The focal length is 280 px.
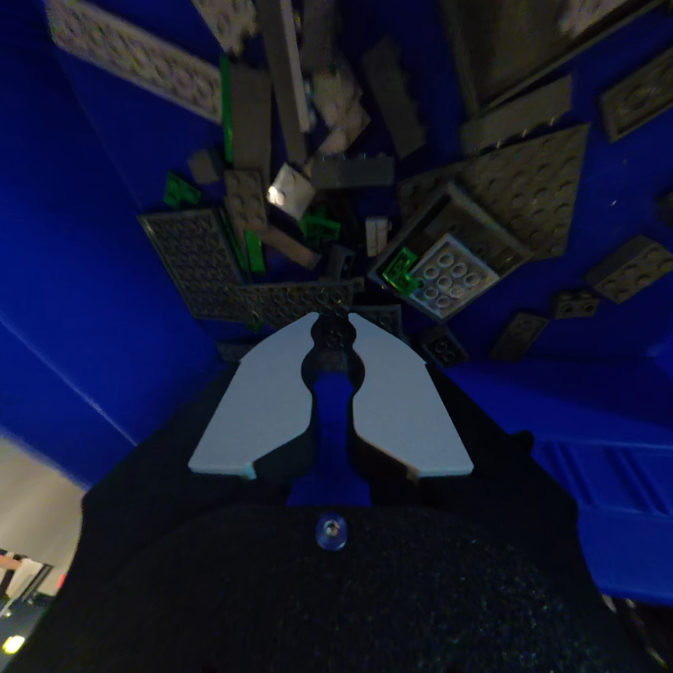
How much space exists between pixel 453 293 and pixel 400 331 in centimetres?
3.2

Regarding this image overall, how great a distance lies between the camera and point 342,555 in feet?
0.152

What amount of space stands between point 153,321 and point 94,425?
0.057 metres

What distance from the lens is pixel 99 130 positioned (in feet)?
0.411

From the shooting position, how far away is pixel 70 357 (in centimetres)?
12.0

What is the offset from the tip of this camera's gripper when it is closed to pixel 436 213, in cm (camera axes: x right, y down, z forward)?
(4.2, -4.1, -2.9)

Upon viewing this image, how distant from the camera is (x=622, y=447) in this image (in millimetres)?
124

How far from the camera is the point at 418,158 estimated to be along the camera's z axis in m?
0.112

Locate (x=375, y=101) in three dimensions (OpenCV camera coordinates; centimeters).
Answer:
(1.4, -8.6, 10.3)

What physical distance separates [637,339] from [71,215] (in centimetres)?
27.0

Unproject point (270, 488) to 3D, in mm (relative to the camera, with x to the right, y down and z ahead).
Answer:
(-15, 35, 65)

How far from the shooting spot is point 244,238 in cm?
14.1

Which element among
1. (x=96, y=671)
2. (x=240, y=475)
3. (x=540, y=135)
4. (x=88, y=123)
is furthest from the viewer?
(x=88, y=123)

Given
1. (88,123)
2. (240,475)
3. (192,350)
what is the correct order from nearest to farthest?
(240,475) < (88,123) < (192,350)

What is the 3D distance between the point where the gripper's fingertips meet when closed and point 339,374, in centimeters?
5.3

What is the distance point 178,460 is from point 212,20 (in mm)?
133

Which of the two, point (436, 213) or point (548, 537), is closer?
point (548, 537)

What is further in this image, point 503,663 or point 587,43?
point 587,43

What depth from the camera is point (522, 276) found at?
0.134 meters

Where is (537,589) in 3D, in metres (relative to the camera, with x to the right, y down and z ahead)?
(0.031, 0.038, 0.043)

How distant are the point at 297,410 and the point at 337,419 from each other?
8.7 centimetres

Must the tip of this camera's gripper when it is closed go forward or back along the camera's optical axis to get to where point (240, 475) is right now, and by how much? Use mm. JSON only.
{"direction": "back", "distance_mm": 82}

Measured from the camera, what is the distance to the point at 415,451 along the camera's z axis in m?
0.067

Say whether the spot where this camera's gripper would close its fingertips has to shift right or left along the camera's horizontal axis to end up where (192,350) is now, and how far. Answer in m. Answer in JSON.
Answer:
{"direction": "left", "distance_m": 0.091}

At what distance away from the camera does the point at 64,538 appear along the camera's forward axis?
57.0cm

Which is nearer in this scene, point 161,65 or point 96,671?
point 96,671

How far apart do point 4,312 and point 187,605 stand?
122 mm
